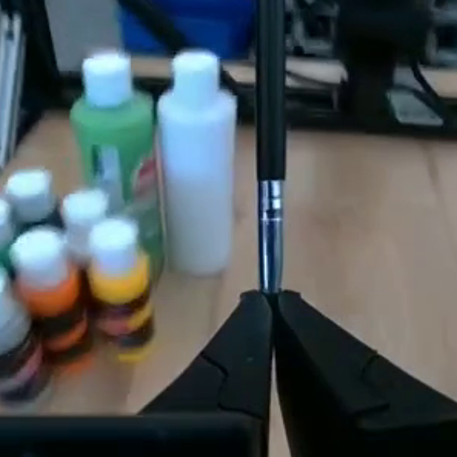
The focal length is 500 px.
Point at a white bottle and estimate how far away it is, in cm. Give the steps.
Position in the image: (197, 108)
Opposite edges: (162, 162), (233, 162)
Size in pixels = 233 - 162 = 71 px
True size ≈ 4.5 cm
Distance = focal length × true size / size in pixels = 500 × 4.5 / 71 = 31.7 cm
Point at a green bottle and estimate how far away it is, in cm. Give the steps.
Position in the image: (113, 117)
Opposite edges: (84, 168), (156, 163)
Size in pixels = √((156 - 84)² + (168 - 163)²) = 72 px
True size ≈ 4.5 cm
Distance = focal length × true size / size in pixels = 500 × 4.5 / 72 = 31.2 cm
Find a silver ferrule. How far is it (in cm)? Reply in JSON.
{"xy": [270, 186], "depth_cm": 11.1}
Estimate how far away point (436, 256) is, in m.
0.41
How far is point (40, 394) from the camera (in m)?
0.30
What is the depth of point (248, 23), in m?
2.02
